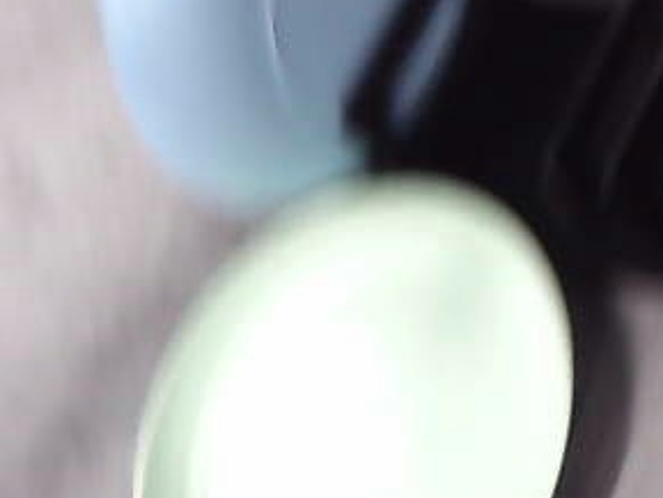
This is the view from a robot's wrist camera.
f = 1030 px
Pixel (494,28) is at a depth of 43.6cm.
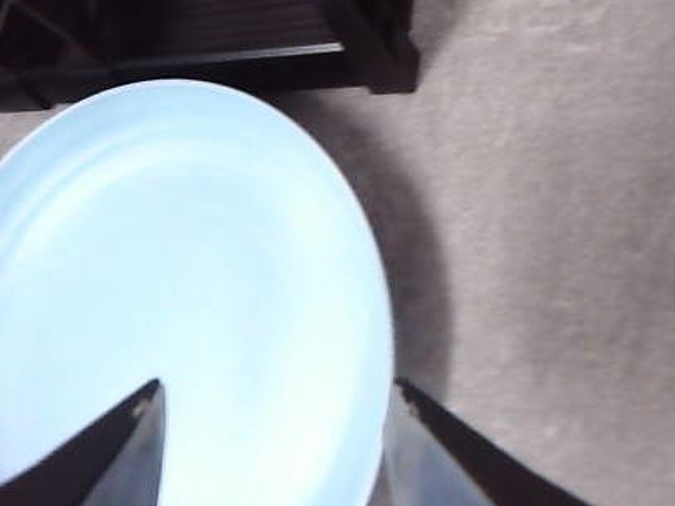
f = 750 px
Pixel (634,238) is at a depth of 21.8cm.
